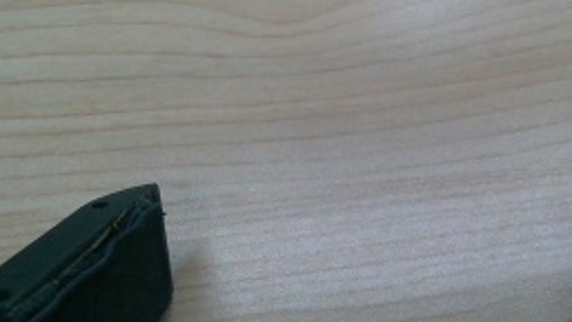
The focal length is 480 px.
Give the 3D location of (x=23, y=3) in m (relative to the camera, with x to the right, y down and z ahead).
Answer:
(-0.097, -0.059, 0.202)

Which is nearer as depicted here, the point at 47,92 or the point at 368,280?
the point at 368,280

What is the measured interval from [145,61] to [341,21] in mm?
70

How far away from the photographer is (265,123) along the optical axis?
0.516 feet

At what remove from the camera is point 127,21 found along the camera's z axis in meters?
0.189

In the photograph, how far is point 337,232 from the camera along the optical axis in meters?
0.135

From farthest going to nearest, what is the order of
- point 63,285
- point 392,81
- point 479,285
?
point 392,81 → point 479,285 → point 63,285

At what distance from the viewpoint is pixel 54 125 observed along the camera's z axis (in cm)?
16.9

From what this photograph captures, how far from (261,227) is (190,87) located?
58 millimetres

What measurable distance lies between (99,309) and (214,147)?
3.18 inches

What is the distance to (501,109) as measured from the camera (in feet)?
0.481

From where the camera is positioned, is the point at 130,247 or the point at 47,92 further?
the point at 47,92

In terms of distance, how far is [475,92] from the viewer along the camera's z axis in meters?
0.152

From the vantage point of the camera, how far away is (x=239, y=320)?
12.7 cm

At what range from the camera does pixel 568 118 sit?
14.2 centimetres

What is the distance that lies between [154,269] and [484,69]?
120mm

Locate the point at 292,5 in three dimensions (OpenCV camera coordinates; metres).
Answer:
(0.003, -0.057, 0.182)

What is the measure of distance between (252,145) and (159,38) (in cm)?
5.9

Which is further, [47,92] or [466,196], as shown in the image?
[47,92]

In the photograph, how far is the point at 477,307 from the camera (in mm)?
118

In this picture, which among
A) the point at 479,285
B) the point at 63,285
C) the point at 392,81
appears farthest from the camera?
the point at 392,81

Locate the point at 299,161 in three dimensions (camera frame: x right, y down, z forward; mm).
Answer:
(4, 0, 148)
